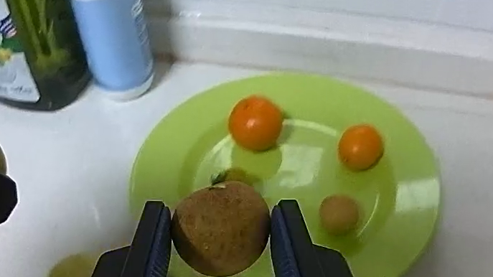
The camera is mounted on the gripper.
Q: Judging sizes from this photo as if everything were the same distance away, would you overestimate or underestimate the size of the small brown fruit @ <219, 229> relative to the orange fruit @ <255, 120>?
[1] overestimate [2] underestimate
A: 1
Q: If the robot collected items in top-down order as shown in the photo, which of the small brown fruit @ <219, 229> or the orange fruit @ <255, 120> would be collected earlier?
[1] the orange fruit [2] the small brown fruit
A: 1
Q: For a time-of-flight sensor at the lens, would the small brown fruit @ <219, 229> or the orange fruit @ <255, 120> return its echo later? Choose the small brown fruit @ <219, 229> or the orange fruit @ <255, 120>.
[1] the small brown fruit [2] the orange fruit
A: 2
